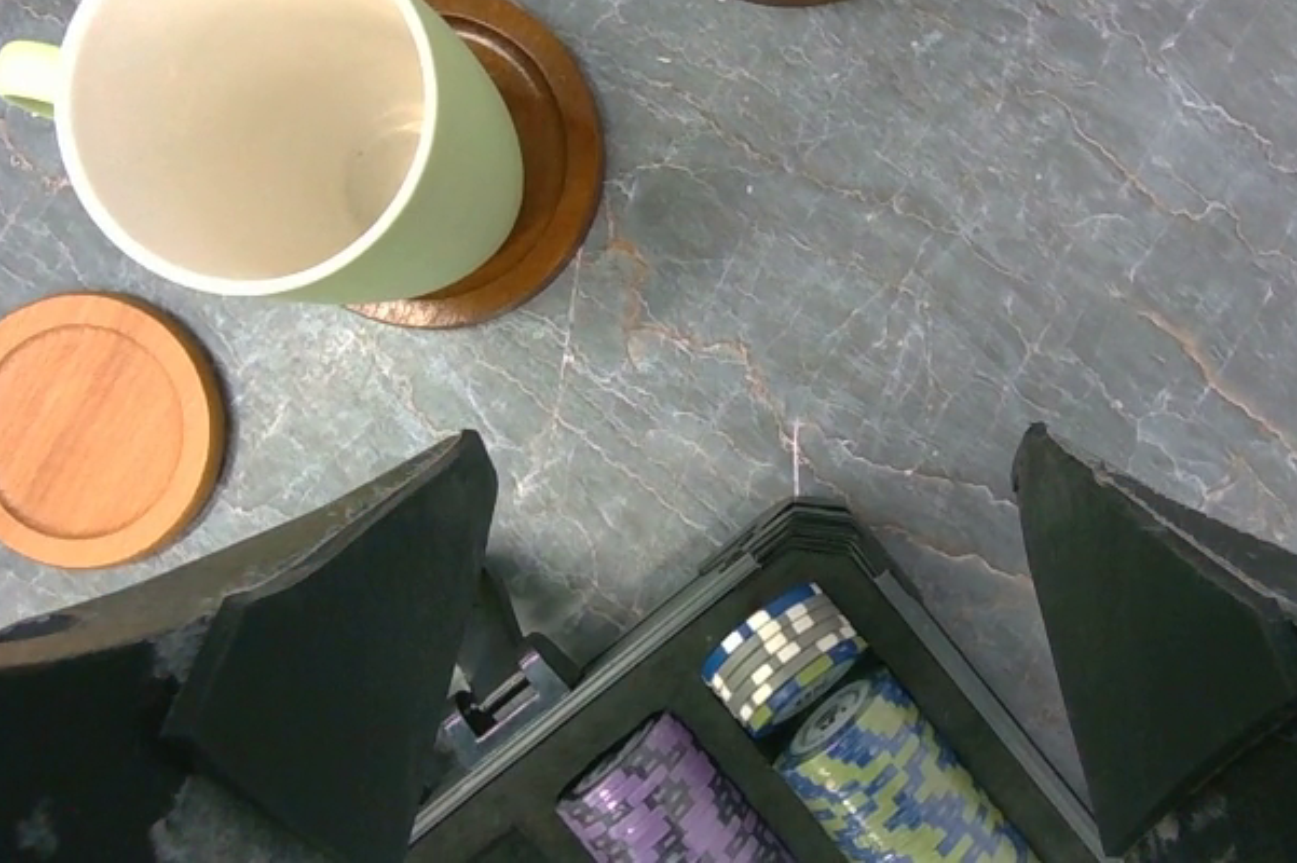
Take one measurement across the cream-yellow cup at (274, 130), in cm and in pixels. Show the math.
Physical size ≈ 8.1 cm
Edges: (122, 249), (430, 9)
Size in the image = √((430 − 122)² + (249 − 9)²) = 390 px
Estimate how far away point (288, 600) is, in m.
0.084
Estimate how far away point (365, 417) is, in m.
0.304
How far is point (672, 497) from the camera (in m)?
0.301
